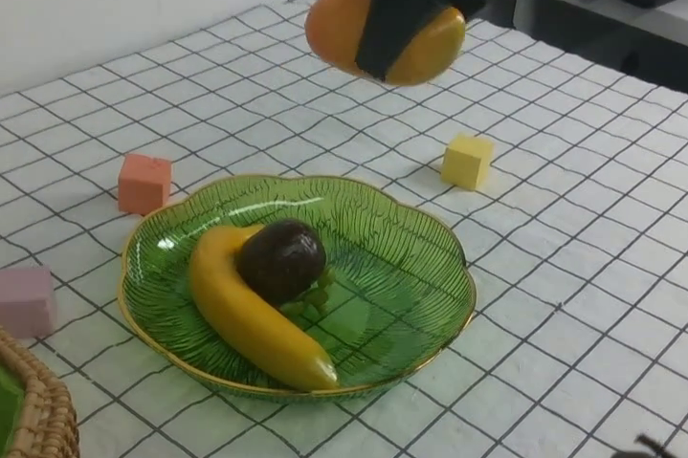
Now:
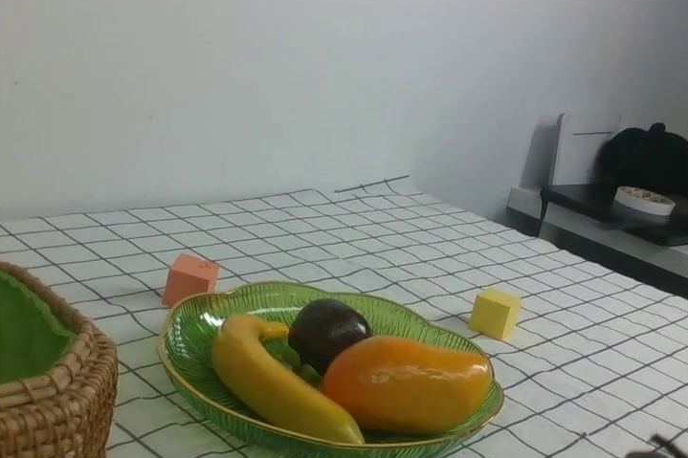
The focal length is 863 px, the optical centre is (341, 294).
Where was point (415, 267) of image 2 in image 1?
[381, 101]
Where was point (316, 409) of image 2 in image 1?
[286, 348]
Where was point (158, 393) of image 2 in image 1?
[130, 334]
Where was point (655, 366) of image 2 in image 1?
[634, 194]
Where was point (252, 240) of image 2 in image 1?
[205, 96]
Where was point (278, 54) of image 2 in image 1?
out of view
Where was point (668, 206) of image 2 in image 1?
out of view
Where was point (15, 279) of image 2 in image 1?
out of view
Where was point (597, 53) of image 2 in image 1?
out of view
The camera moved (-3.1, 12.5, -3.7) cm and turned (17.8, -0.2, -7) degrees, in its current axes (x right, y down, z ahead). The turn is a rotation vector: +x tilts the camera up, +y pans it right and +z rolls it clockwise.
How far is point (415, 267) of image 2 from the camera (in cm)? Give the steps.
Same point in image 1: (381, 101)
Lens distortion: small
Corrected for the turn = (381, 101) rotated by (-17.8, 0.2, 7) degrees = (390, 378)
Disparity in y = 378 - 267 = 111 px
Pixels from centre = 378 - 294 = 84 px
Depth = (focal length * move down - pixels from centre * move ahead) / disparity = (863 * 12.5 - 84 * (-3.7)) / 111 = (10787.5 - (-310.8)) / 111 = 11098.3 / 111 = 100.0 cm
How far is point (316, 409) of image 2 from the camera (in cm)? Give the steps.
Same point in image 1: (286, 348)
Lens distortion: small
Corrected for the turn = (286, 348) rotated by (-17.8, 0.2, 7) degrees = (261, 623)
Disparity in y = 623 - 409 = 214 px
Pixels from centre = 623 - 294 = 329 px
Depth = (focal length * move down - pixels from centre * move ahead) / disparity = (863 * 12.5 - 329 * (-3.7)) / 214 = (10787.5 - (-1217.3)) / 214 = 12004.8 / 214 = 56.1 cm
